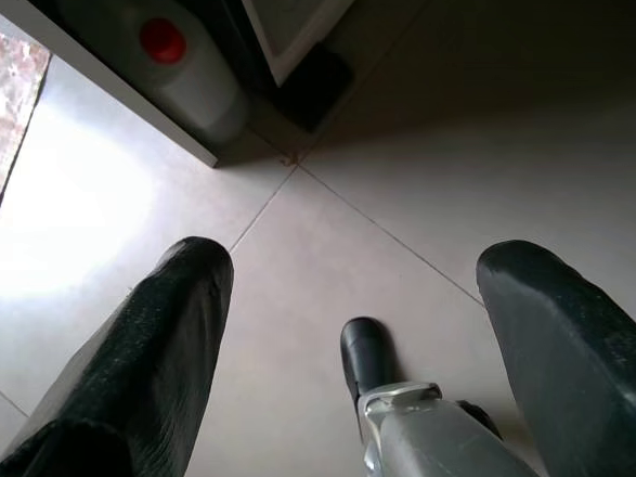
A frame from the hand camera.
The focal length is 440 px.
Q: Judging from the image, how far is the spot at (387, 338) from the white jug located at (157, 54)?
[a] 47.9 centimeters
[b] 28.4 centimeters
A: [a] 47.9 centimeters
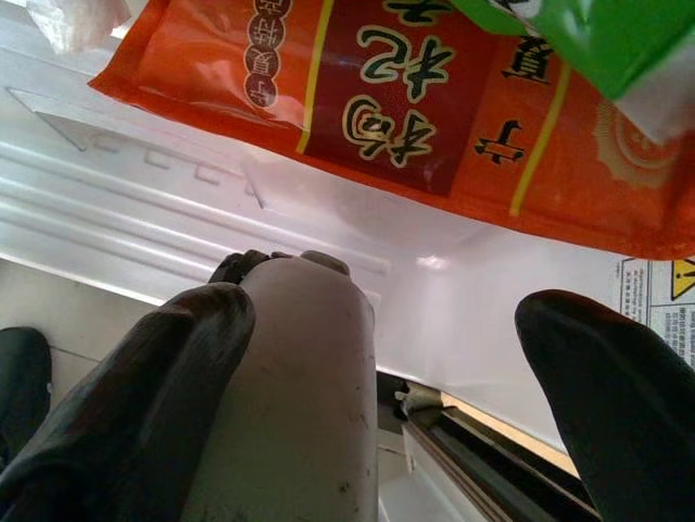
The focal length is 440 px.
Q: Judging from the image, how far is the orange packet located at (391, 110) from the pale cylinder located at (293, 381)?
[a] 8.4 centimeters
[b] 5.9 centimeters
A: [a] 8.4 centimeters
